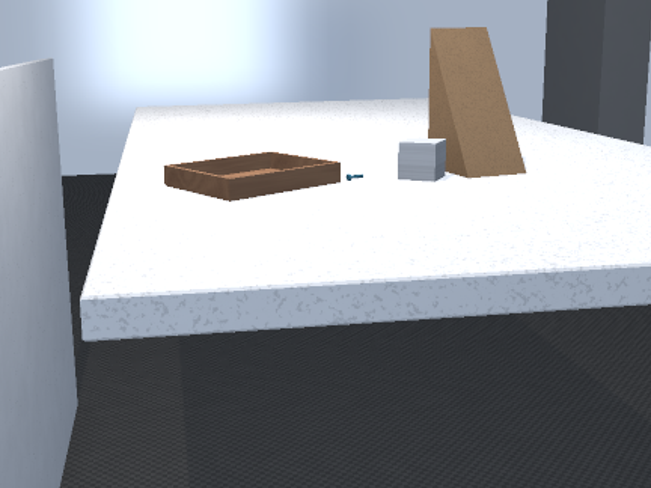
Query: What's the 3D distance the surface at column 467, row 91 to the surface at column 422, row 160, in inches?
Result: 4.5
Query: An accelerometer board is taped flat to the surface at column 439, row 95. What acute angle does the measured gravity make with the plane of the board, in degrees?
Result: 1
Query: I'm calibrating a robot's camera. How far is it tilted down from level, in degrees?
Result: 14
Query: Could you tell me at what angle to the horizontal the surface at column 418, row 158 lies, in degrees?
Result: 90
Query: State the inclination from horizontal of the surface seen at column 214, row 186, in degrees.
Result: 90
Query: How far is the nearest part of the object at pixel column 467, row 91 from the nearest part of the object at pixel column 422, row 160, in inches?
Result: 0.5
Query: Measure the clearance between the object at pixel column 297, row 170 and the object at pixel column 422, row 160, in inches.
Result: 2.5
